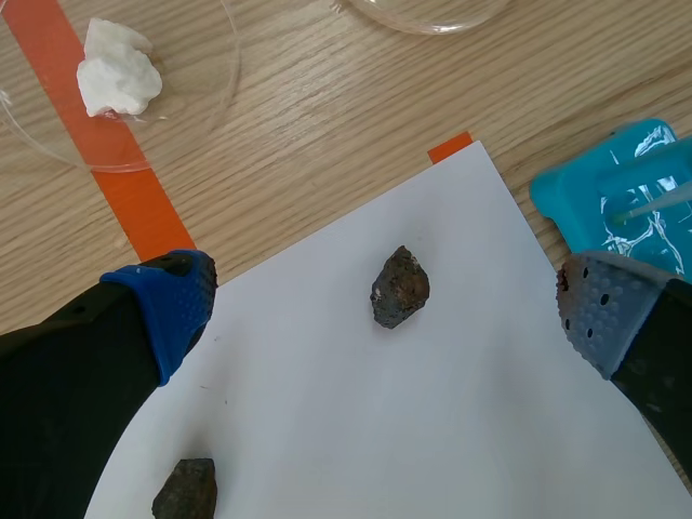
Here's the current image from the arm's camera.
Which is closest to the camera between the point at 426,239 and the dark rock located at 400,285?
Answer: The dark rock located at 400,285.
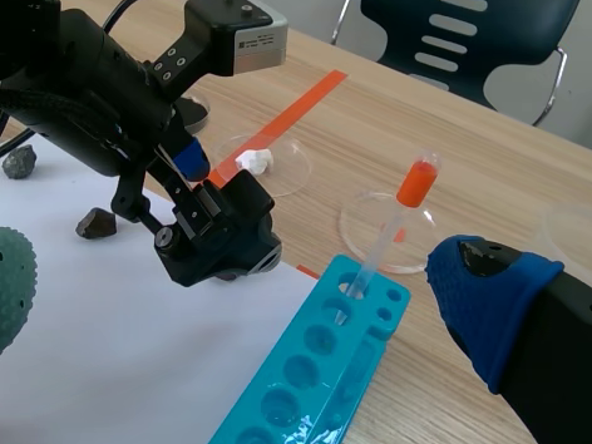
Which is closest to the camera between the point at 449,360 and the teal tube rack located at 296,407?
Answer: The teal tube rack located at 296,407.
